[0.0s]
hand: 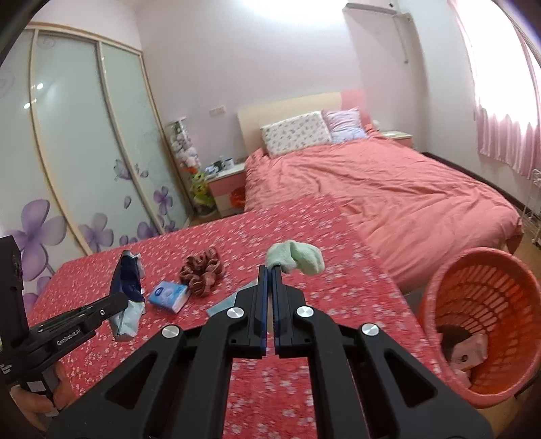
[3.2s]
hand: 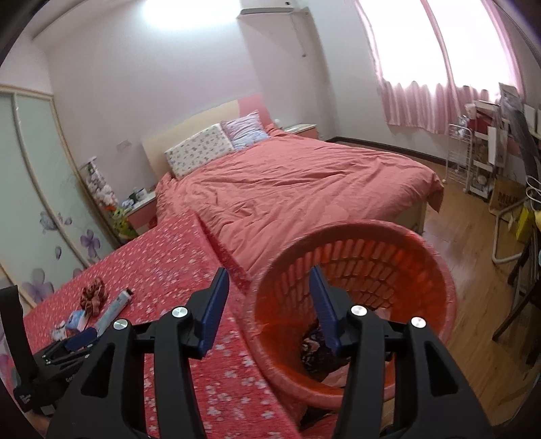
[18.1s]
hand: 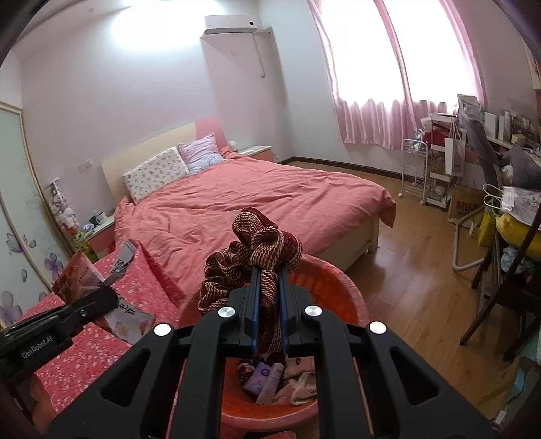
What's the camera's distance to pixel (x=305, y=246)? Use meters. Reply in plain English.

It's roughly 0.75 metres from the lens.

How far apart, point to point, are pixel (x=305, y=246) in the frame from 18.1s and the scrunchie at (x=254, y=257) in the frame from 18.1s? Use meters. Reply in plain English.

Looks like 0.65 metres.

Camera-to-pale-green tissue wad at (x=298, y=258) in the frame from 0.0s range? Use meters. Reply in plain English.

About 0.13 metres.

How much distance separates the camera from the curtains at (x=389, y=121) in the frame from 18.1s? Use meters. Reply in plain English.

1.68 metres, roughly.

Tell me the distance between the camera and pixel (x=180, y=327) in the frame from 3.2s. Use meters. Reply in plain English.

Roughly 0.07 metres from the viewpoint.

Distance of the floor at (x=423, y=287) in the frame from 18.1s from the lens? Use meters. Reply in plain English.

The depth is 0.88 metres.

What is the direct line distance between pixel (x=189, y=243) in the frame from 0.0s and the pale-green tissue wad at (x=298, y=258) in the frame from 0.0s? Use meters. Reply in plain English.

Somewhere around 0.41 metres.

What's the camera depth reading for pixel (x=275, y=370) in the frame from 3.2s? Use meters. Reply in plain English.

About 0.17 metres.

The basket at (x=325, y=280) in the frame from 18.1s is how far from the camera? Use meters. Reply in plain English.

Depth: 0.30 metres.

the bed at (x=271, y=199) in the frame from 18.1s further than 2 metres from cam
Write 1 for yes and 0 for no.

0

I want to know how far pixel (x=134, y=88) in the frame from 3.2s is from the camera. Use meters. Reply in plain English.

Roughly 1.57 metres from the viewpoint.

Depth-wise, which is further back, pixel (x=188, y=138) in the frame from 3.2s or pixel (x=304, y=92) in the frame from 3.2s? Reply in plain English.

Pixel (x=304, y=92) in the frame from 3.2s is more distant.

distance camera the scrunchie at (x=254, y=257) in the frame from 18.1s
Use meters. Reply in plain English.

Close to 0.12 metres.

